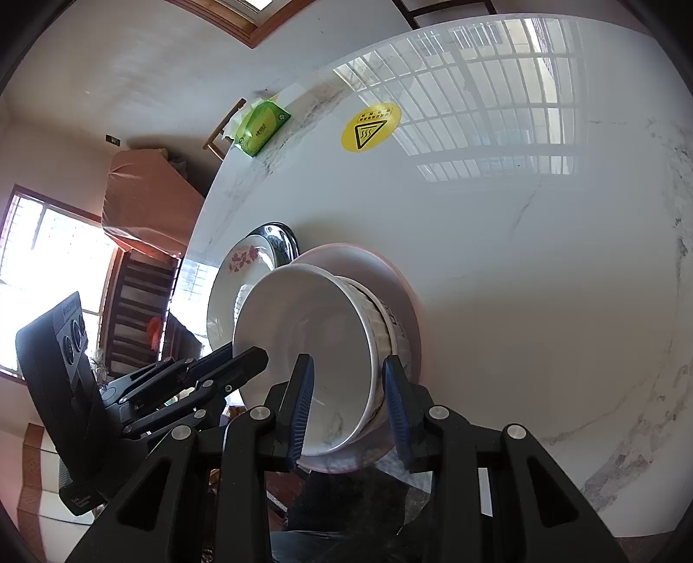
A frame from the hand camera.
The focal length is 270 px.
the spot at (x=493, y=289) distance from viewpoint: 18 cm
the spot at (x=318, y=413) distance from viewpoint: 16 cm
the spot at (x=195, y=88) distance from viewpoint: 104 cm
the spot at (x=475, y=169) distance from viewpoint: 20 cm
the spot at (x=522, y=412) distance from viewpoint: 14 cm
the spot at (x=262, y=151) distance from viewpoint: 50 cm
